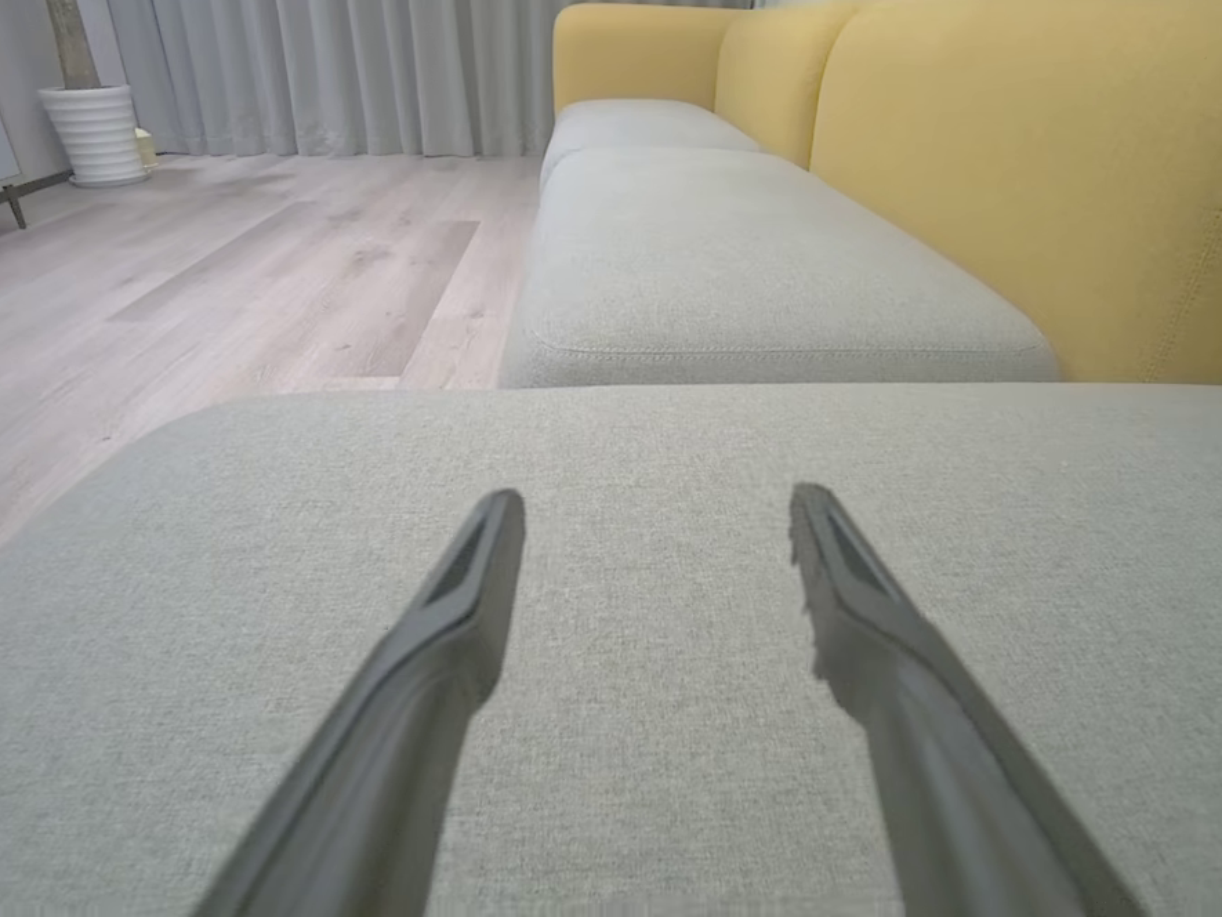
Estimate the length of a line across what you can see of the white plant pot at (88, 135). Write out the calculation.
Real size ~ 27.9 cm
Edge pixels: (62, 141), (135, 125)
Apparent size = sqrt((135 - 62)**2 + (141 - 125)**2) = 75 px
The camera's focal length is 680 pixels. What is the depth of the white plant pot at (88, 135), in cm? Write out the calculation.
Distance from the camera = focal length * real size / apparent size = 680 * 27.9 / 75 = 253.0 cm
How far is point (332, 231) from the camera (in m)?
2.174
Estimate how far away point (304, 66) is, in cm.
324.4
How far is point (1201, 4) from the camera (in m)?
0.581
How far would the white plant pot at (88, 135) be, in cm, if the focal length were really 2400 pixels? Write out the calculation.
Distance from the camera = focal length * real size / apparent size = 2400 * 27.9 / 75 = 892.8 cm
